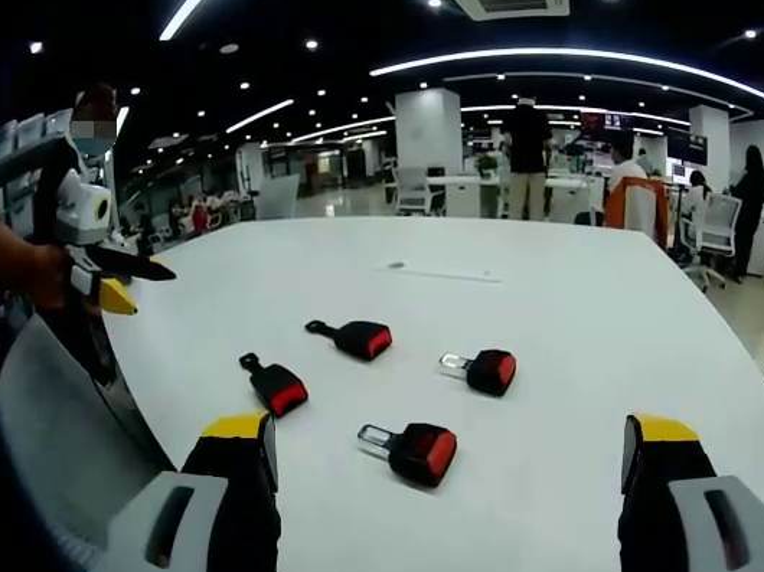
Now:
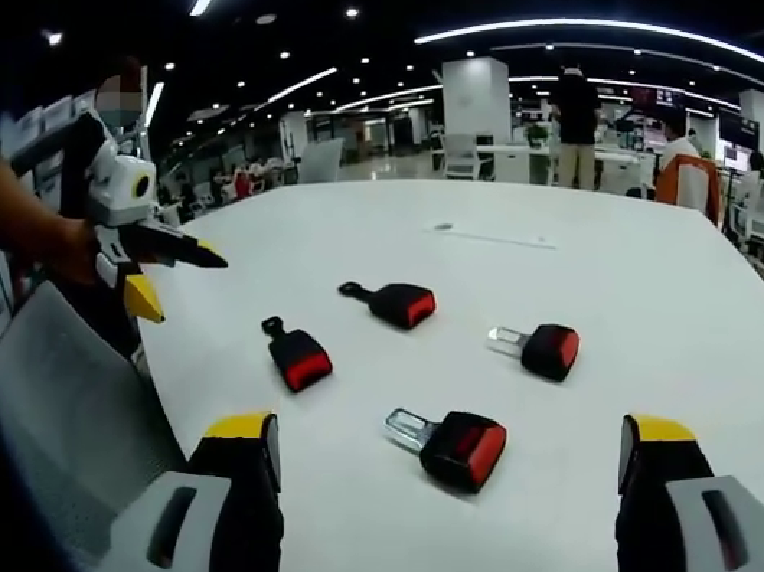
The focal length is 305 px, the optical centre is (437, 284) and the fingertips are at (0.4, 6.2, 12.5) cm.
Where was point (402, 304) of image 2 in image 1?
[363, 339]
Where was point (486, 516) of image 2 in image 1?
[448, 507]
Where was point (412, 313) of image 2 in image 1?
[372, 346]
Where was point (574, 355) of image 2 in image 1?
[511, 374]
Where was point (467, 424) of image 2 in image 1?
[424, 431]
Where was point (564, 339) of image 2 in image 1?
[502, 361]
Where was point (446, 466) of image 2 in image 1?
[409, 464]
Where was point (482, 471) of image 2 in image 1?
[439, 468]
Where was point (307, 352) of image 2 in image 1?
[285, 382]
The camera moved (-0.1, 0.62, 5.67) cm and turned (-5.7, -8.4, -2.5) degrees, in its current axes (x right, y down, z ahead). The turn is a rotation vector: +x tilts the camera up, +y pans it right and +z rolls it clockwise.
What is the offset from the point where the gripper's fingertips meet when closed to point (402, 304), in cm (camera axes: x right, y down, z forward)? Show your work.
In image 1: (363, 339)
Lens distortion: small
Without the rotation = (363, 339) rotated by (5.7, 8.4, 2.5) degrees = (408, 305)
Disparity in x = 408 - 402 = 6 px, too small to triangulate
Estimated depth ~ 34.1 cm
Right of the camera = (x - centre x) * depth / focal length = (402 - 437) * 34.1 / 305 = -3.9 cm
Down from the camera = (y - centre y) * depth / focal length = (304 - 284) * 34.1 / 305 = 2.2 cm
Offset = (right, down, depth) - fingertips = (-3.9, 2.2, 34.1) - (0.4, 6.2, 12.5) = (-4.3, -4.0, 21.6) cm
Is that point where the fingertips would close? no
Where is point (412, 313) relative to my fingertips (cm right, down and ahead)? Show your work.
In image 1: (372, 346)
Lens distortion: small
Without the rotation = (372, 346) rotated by (5.7, 8.4, 2.5) degrees = (416, 312)
Disparity in x = 416 - 412 = 4 px, too small to triangulate
Estimated depth ~ 34.3 cm
Right of the camera = (x - centre x) * depth / focal length = (412 - 437) * 34.3 / 305 = -2.8 cm
Down from the camera = (y - centre y) * depth / focal length = (313 - 284) * 34.3 / 305 = 3.3 cm
Offset = (right, down, depth) - fingertips = (-2.8, 3.3, 34.3) - (0.4, 6.2, 12.5) = (-3.2, -2.9, 21.8) cm
Is that point where the fingertips would close? no
